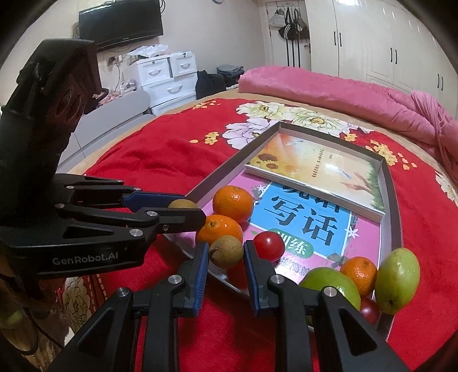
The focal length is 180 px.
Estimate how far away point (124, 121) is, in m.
0.951
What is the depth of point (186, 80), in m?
1.218
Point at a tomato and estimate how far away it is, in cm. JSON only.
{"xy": [269, 244], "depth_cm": 13.7}
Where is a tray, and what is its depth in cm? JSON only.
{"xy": [366, 238], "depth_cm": 14.7}
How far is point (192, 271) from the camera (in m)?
0.085
